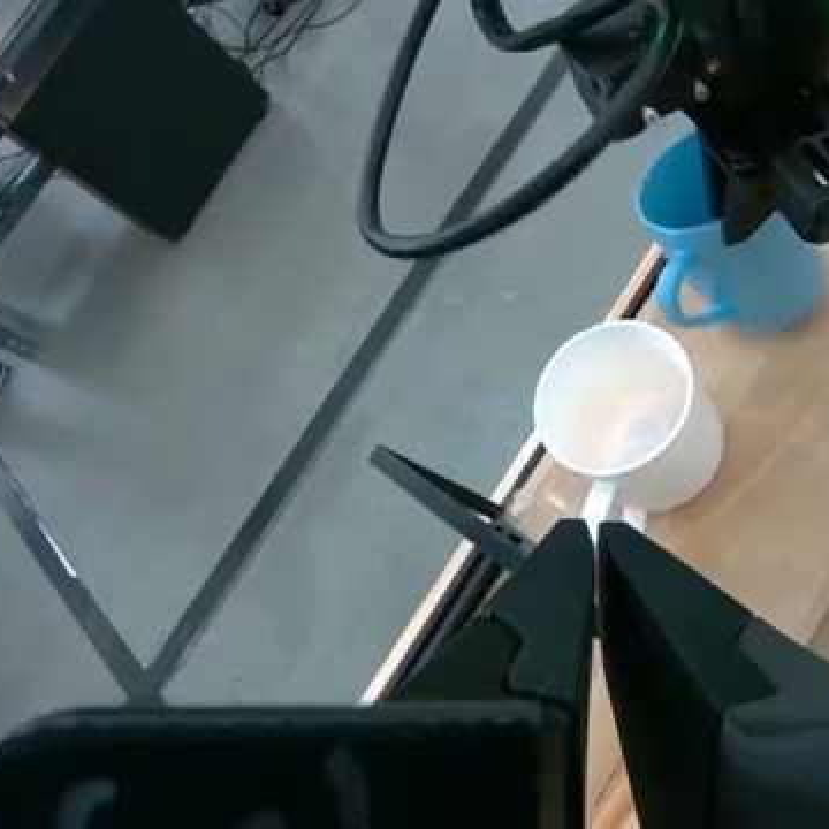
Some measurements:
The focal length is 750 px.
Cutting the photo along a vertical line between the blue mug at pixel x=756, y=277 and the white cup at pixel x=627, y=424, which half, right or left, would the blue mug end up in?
right
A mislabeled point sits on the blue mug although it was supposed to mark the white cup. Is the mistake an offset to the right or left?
right
